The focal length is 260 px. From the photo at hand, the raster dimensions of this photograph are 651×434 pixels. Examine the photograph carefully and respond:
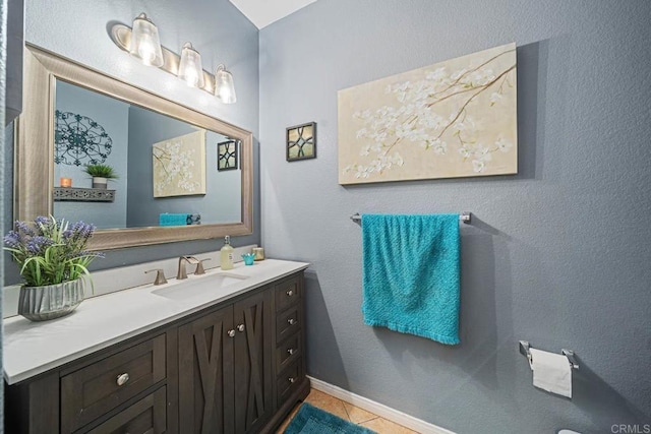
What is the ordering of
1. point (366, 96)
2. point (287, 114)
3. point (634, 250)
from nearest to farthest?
point (634, 250), point (366, 96), point (287, 114)

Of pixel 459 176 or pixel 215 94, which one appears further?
pixel 215 94

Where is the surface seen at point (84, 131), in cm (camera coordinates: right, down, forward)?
(-104, -37, 114)

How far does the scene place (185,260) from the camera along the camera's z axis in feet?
4.75

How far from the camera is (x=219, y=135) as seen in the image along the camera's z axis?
1714mm

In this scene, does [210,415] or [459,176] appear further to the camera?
[459,176]

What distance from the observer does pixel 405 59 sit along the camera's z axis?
1.46 meters

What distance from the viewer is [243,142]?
1867 millimetres

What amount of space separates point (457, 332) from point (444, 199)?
656mm

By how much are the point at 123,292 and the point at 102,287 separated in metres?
0.08

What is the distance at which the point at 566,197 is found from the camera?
1.14 m

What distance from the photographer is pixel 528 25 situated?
1.20 metres

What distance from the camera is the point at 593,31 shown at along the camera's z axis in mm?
1096

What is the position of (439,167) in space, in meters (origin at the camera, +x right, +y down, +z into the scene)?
(0.58, -0.25, 1.34)

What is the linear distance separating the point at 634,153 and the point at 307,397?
6.65ft

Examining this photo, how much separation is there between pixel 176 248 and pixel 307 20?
1.68 meters

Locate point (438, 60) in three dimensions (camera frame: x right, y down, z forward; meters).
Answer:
(0.59, -0.82, 1.38)

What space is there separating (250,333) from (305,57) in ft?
5.69

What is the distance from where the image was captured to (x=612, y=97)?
1.07m

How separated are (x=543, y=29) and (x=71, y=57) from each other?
79.9 inches

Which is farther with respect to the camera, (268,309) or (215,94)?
(215,94)

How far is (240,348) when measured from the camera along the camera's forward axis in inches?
48.0

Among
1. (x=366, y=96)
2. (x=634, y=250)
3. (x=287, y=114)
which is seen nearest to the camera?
(x=634, y=250)
